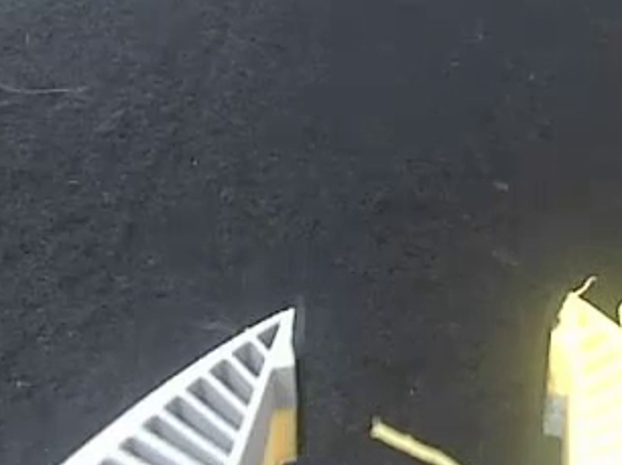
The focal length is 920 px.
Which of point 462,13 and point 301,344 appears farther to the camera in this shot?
point 462,13

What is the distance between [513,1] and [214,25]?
11.3cm

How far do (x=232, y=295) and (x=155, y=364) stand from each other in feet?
0.089

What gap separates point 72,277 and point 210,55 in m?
0.097

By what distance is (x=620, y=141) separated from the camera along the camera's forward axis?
0.960ft

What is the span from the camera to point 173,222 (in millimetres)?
262

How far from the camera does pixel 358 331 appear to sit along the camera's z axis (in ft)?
0.788

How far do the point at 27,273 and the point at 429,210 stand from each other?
11.0 cm

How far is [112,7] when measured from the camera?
0.323 meters

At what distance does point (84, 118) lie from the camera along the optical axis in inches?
11.26

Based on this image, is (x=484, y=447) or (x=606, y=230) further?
(x=606, y=230)

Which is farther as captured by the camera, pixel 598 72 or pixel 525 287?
pixel 598 72

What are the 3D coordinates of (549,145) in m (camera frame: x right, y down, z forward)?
(0.076, -0.028, 0.289)

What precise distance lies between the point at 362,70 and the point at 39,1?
11.3 cm

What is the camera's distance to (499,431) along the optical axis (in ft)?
0.733

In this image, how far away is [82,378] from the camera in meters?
0.229

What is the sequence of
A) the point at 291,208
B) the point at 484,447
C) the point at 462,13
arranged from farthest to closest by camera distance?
the point at 462,13 → the point at 291,208 → the point at 484,447

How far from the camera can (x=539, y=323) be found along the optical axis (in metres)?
0.244

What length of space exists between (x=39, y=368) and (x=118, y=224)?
4.7 centimetres

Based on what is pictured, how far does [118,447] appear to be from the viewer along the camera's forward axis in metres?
0.109

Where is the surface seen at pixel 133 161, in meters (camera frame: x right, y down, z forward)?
(-0.052, -0.021, 0.276)

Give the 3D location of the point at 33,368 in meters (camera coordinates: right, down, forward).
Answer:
(-0.065, 0.032, 0.231)

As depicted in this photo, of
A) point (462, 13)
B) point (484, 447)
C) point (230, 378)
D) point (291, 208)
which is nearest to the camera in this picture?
point (230, 378)
